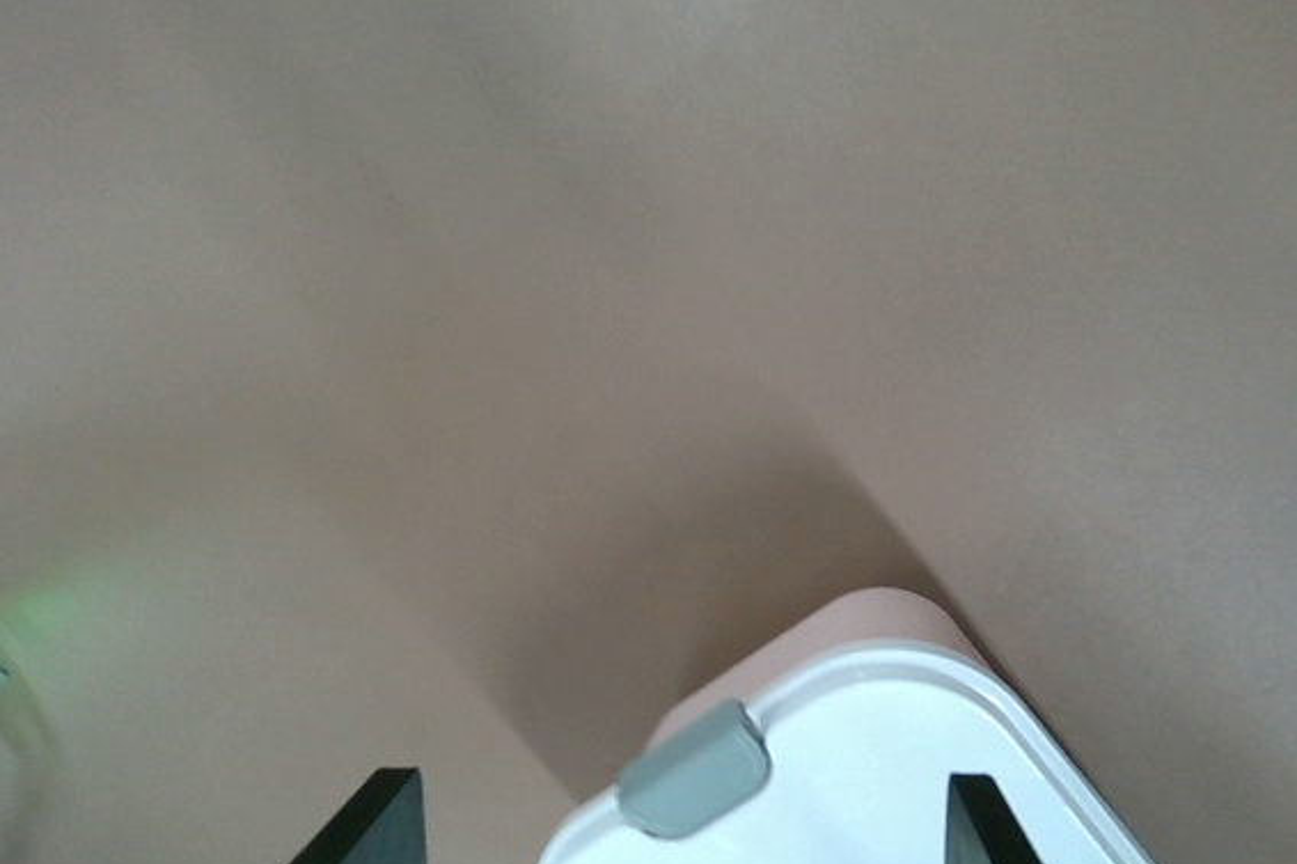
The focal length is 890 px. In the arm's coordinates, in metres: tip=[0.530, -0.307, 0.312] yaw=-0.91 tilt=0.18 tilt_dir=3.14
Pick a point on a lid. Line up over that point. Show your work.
Lid: at (917, 844)
Where the gripper would land: (788, 464)
Error right in the image ≈ 0.060 m
Error up in the image ≈ -0.119 m
Image right, in the arm's axes = (cos(yaw), sin(yaw)) = (cos(-0.91), sin(-0.91)) = (0.614, -0.790)
Image up, in the arm's axes = (-sin(yaw), cos(yaw)) = (0.790, 0.614)
Move = error right × image right + error up × image up = 0.060 × (0.614, -0.790) + (-0.119) × (0.790, 0.614) = (-0.057, -0.120) m
Target = tip + move = (0.530, -0.307) + (-0.057, -0.120) = (0.473, -0.427) m
Length of the move = √((-0.057)² + (-0.120)²) = 0.133 m
Lined up before moving (within 0.02 m)? 0.133 ≥ 0.02, so no
